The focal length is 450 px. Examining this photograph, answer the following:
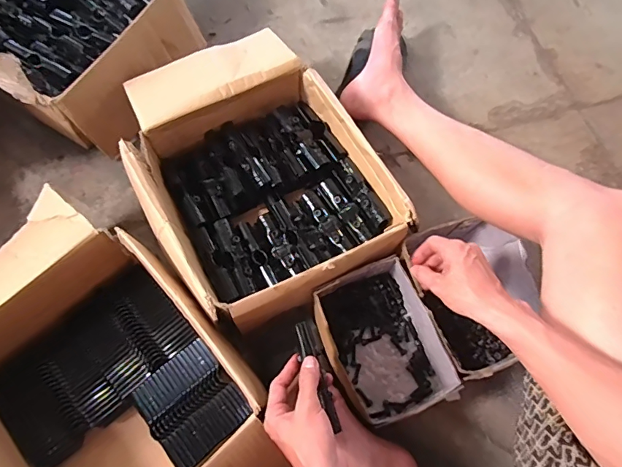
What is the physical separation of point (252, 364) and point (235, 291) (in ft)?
0.36

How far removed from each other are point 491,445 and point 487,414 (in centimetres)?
4.1

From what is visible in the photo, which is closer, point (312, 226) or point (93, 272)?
point (93, 272)

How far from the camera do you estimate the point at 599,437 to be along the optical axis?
407 mm

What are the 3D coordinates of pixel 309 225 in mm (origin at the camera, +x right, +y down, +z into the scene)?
(-4, -12, 705)

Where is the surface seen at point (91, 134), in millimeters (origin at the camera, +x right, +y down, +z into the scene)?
(-361, -162, 734)

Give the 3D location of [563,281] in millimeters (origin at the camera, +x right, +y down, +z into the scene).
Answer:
(285, 55, 517)

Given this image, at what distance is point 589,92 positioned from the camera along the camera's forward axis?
869 millimetres

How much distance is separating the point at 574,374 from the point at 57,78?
0.82 metres

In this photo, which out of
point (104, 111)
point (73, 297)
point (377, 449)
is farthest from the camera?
point (104, 111)

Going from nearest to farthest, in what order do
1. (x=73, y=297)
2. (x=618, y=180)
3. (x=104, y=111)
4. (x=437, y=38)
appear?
(x=73, y=297) → (x=104, y=111) → (x=618, y=180) → (x=437, y=38)

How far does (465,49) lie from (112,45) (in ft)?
2.13

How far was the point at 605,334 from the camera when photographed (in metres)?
0.47

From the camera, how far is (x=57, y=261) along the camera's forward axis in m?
0.57

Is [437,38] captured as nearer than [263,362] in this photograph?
No

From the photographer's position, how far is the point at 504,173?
0.62 meters

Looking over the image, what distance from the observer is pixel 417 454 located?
0.64m

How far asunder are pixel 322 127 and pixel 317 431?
0.47 meters

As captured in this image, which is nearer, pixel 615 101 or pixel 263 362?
pixel 263 362

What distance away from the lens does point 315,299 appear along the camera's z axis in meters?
0.62

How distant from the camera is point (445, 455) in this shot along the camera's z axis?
2.088 ft

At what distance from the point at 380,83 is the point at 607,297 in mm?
470

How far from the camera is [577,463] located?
42.8cm
